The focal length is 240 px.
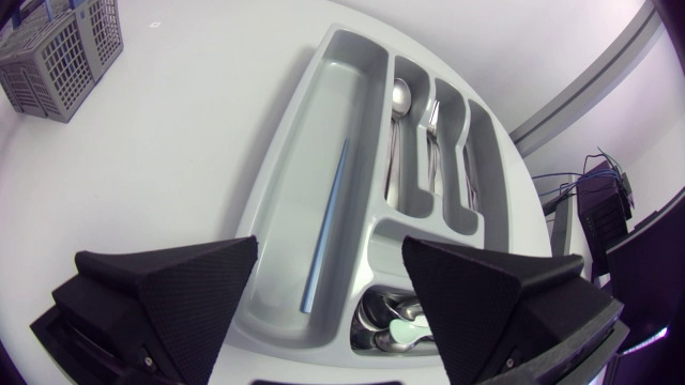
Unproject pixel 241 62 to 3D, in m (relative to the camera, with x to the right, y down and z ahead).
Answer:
(-0.115, -0.148, 0.265)

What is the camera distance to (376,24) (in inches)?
17.73

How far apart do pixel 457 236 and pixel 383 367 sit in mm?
131

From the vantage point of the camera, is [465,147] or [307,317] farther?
[465,147]

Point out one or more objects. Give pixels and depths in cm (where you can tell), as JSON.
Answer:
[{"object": "spoon", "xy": [398, 102]}, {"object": "basket", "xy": [59, 48]}, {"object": "slim bluish strip", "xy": [326, 230], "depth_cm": 20.6}]

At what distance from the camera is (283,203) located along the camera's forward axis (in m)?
0.20

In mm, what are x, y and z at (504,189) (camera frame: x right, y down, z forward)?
(223, 13, 259)

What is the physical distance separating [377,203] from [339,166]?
0.07 meters

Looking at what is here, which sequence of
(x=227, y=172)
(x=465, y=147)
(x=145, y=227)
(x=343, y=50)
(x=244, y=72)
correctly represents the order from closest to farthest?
(x=145, y=227), (x=227, y=172), (x=244, y=72), (x=343, y=50), (x=465, y=147)

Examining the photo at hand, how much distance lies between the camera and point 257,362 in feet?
0.46

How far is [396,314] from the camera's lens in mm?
173

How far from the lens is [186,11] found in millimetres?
284

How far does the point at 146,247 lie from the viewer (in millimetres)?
147

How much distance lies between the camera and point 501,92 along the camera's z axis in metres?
0.59

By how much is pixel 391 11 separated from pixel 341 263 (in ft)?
1.84

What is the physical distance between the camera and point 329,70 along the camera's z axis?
0.31 m

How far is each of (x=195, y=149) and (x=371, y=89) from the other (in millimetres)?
215

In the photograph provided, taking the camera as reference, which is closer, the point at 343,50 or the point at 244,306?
the point at 244,306
